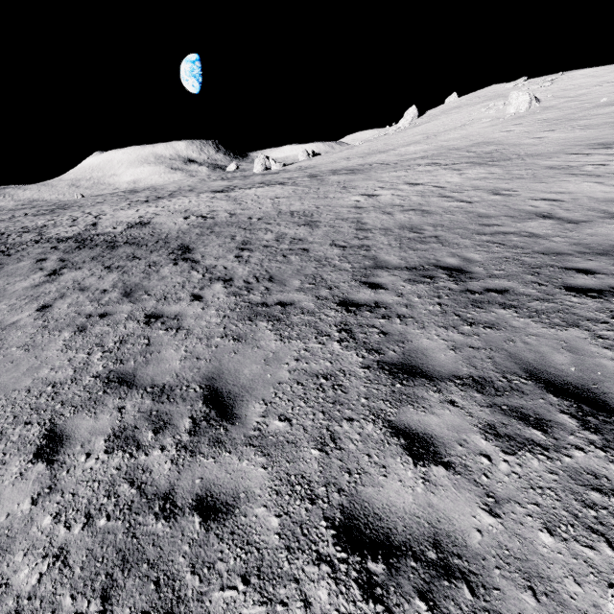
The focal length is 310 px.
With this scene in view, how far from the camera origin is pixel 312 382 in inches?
160

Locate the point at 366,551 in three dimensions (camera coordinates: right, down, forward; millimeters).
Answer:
(446, 1817, 2285)

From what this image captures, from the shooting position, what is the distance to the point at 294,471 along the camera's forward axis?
2.93 meters

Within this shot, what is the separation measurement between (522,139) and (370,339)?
3030 centimetres

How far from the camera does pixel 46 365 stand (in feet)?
17.2

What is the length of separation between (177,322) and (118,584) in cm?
442

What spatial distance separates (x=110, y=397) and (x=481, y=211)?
1258cm

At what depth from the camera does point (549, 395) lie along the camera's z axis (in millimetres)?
3422

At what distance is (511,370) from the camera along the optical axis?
385cm

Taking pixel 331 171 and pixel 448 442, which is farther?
pixel 331 171

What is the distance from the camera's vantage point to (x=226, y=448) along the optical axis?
3262 millimetres

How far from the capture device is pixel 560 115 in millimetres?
30266

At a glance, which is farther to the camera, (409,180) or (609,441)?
(409,180)

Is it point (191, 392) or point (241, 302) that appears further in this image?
point (241, 302)

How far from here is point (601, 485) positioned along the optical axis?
8.25 feet

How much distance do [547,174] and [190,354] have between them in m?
18.5

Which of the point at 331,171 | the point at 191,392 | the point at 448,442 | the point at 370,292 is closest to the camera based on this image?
the point at 448,442

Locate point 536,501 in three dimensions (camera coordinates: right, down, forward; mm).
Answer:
(1843, 1559, 2463)

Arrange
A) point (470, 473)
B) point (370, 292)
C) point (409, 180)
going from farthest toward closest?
point (409, 180) → point (370, 292) → point (470, 473)

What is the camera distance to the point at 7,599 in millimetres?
2264

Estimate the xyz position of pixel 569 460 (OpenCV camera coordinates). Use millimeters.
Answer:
(2340, 1365, 2738)

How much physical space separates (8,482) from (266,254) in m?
7.80

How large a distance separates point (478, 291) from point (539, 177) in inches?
525
